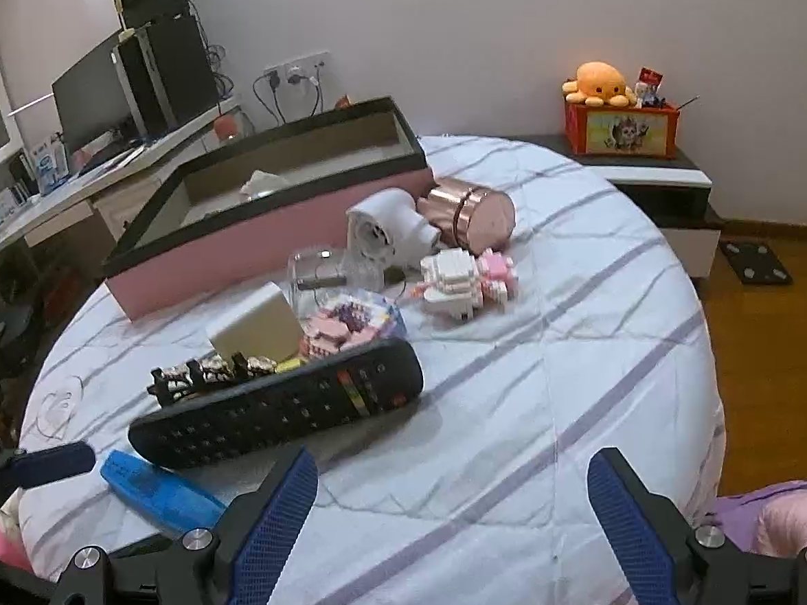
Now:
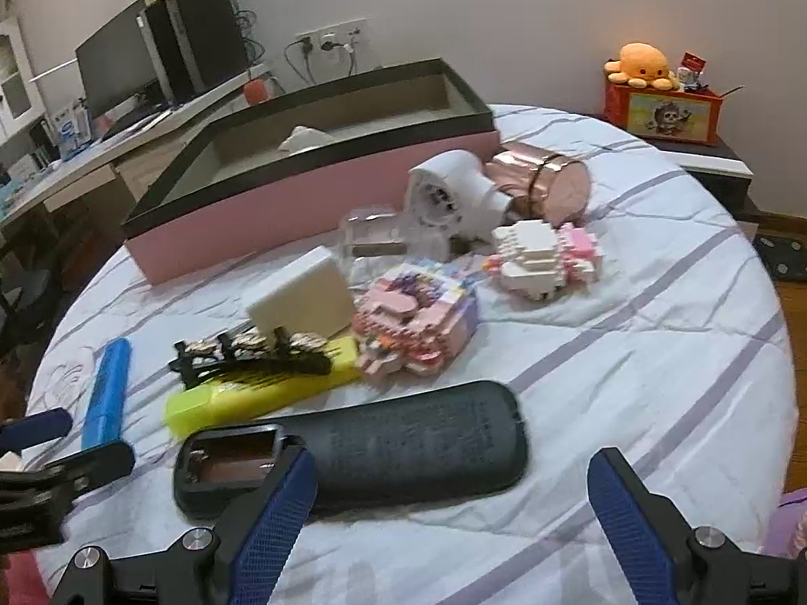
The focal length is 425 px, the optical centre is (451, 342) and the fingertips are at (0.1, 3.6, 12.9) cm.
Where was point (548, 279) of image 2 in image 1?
[466, 301]
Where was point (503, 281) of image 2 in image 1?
[427, 305]
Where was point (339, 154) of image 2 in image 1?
[290, 197]
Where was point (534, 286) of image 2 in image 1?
[454, 308]
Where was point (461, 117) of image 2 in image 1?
[394, 158]
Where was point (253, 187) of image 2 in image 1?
[216, 230]
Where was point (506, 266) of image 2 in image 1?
[428, 292]
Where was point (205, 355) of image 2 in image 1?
[177, 379]
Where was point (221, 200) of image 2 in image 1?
[189, 242]
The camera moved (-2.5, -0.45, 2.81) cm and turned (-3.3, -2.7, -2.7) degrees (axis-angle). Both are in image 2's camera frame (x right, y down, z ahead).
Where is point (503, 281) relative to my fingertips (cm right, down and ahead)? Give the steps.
In image 1: (427, 305)
Lens distortion: small
Without the rotation = (427, 305) rotated by (3.3, 2.7, 2.7) degrees = (449, 280)
Disparity in x = 449 - 503 = -54 px
Pixels from centre = 449 - 451 = -2 px
Depth = (focal length * move right - pixels from centre * move ahead) / disparity = (425 * (-2.5) - (-2) * 2.81) / (-54) = (-1062.5 - (-5.62)) / (-54) = -1056.88 / (-54) = 19.6 cm
Right of the camera = (x - centre x) * depth / focal length = (503 - 451) * 19.6 / 425 = 2.4 cm
Down from the camera = (y - centre y) * depth / focal length = (281 - 342) * 19.6 / 425 = -2.8 cm
From the fingertips = (right, down, depth) - fingertips = (2.4, -2.8, 19.6) - (0.1, 3.6, 12.9) = (2.3, -6.4, 6.7) cm
Between the fingers? no
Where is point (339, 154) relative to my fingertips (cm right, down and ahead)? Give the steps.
In image 1: (290, 197)
Lens distortion: too large to triangulate
Depth ~ 22.9 cm
Right of the camera ~ -6.6 cm
Down from the camera ~ -11.2 cm
From the fingertips = (right, down, depth) - fingertips = (-6.6, -11.2, 22.9) - (0.1, 3.6, 12.9) = (-6.7, -14.8, 10.0) cm
Between the fingers? no
